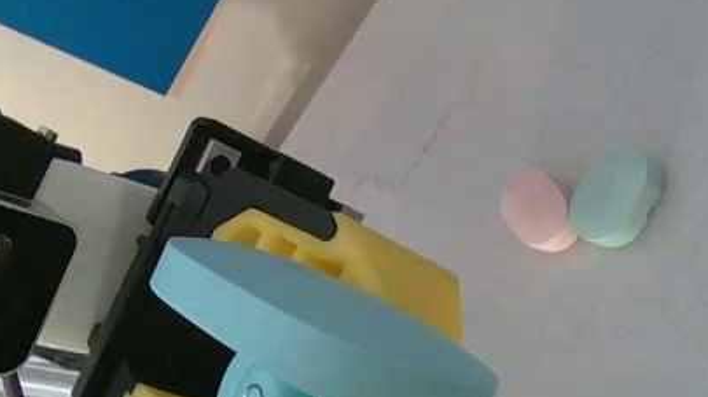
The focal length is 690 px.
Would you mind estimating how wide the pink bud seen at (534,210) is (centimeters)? 4.0 cm.
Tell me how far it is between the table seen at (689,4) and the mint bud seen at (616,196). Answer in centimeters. 13.6 cm.
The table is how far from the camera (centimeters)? 42.1 cm.
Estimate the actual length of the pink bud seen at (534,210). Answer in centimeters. 5.7 cm.
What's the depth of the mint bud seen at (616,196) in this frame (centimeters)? 39.7 cm.
